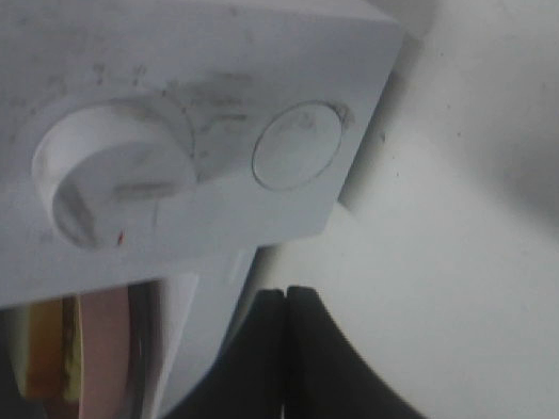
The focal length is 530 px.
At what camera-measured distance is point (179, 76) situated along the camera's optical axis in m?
0.14

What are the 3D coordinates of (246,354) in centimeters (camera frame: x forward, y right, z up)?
(8.8, -0.5, -2.4)

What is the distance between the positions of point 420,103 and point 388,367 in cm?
10.6

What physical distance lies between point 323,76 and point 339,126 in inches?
0.90

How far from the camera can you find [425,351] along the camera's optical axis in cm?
20.2

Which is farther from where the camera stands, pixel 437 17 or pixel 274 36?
pixel 437 17

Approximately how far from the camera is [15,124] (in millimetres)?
122

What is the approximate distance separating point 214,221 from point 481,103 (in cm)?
9.5

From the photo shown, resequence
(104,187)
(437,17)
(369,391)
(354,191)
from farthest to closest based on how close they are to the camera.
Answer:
(354,191)
(437,17)
(104,187)
(369,391)

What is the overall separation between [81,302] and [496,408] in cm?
19.3

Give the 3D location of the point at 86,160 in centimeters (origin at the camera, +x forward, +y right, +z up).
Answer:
(12.0, -4.3, 1.1)

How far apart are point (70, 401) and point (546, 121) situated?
322 mm

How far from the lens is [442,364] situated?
0.644 ft

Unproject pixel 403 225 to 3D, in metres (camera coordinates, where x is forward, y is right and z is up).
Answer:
(0.204, 0.048, -0.006)

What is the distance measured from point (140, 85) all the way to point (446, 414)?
156mm

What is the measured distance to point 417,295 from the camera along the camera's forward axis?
20.3 cm

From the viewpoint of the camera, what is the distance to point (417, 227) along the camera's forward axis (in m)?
0.20

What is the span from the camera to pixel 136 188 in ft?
0.43

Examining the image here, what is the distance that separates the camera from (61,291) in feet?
0.54

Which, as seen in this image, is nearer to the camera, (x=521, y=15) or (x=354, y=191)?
(x=521, y=15)

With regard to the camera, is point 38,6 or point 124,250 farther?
point 124,250

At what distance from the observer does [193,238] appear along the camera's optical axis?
0.582ft

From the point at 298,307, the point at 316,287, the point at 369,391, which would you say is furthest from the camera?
the point at 316,287
